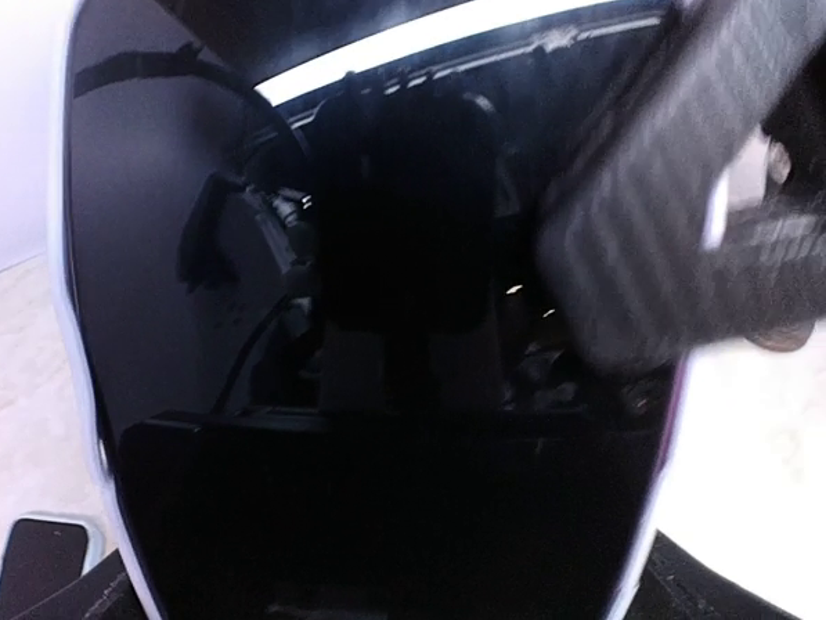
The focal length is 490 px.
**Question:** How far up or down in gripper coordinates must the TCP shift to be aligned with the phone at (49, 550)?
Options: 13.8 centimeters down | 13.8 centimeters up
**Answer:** 13.8 centimeters down

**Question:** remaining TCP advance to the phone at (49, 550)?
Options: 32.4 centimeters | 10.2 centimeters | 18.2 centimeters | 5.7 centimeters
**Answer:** 5.7 centimeters

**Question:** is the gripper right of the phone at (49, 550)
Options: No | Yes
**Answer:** Yes

